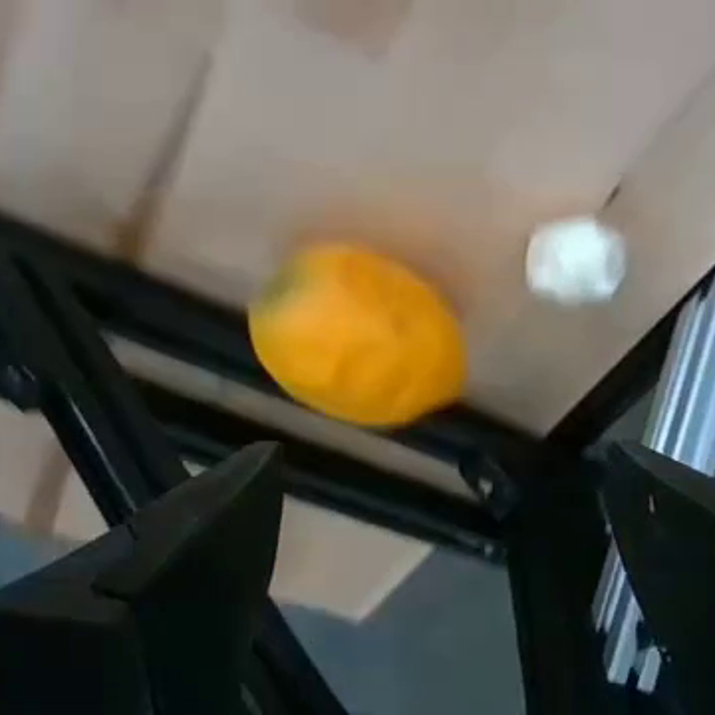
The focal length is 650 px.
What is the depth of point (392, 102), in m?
0.199
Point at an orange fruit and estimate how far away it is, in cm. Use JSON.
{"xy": [356, 332], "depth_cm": 19.8}
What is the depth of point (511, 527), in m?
0.265
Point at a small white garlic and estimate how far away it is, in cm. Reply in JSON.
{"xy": [576, 259], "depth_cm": 21.4}
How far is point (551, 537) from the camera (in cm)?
25.5
